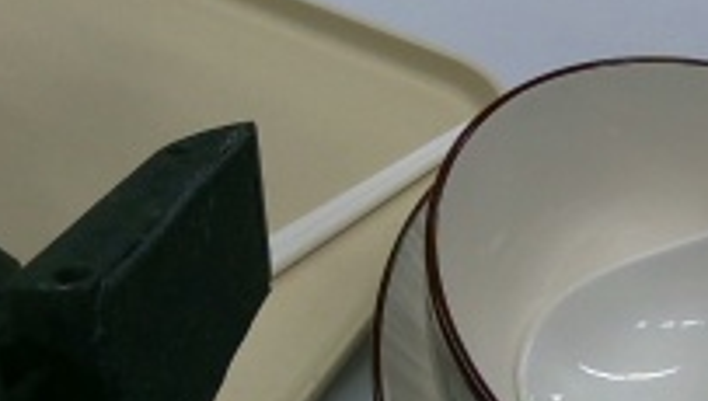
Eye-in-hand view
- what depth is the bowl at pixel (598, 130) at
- The depth is 164 millimeters.
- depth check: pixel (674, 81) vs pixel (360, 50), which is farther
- Pixel (360, 50) is deeper.
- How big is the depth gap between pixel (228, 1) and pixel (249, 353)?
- 113 millimeters, approximately.
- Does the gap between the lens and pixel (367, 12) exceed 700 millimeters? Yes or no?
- no
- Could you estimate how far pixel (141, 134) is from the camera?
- It's about 250 millimeters away.
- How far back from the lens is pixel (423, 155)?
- The depth is 241 millimeters.
